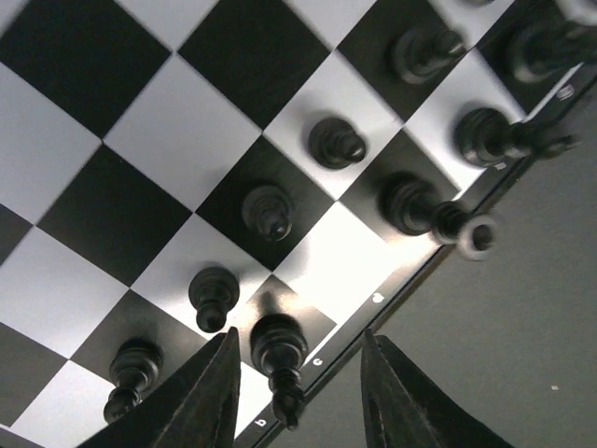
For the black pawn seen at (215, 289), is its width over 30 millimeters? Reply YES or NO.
NO
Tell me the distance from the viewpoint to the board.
Close to 100 millimeters.
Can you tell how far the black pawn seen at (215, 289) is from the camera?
Around 109 millimeters.
